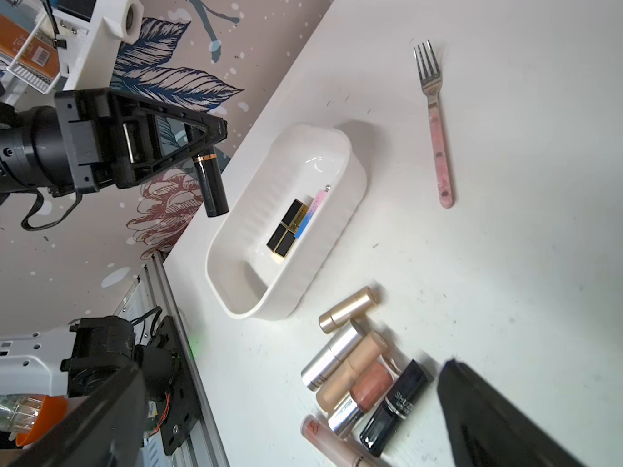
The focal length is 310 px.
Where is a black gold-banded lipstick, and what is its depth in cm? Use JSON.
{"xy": [212, 188], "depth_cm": 25.6}
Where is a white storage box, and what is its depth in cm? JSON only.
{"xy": [331, 240], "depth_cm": 36.5}
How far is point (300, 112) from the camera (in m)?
0.569
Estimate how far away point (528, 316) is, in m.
0.230
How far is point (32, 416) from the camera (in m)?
0.615
